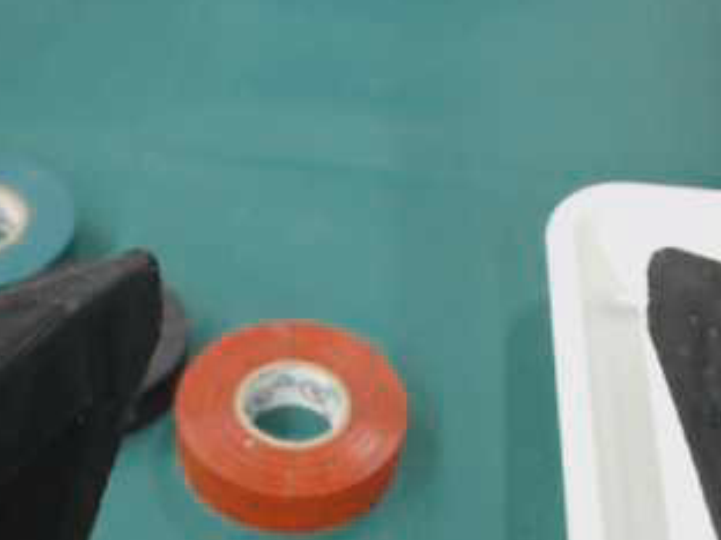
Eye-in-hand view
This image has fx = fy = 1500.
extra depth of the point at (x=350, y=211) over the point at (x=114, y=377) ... 42 cm
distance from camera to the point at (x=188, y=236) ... 55 cm
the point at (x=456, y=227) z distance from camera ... 56 cm
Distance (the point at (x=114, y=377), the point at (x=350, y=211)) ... 42 cm
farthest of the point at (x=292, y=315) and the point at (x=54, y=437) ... The point at (x=292, y=315)
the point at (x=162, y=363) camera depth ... 48 cm
